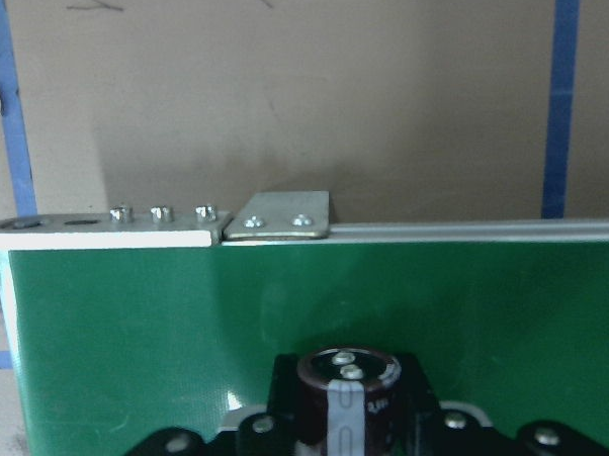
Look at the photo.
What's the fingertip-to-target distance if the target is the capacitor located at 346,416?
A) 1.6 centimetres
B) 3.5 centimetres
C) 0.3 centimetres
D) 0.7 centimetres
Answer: B) 3.5 centimetres
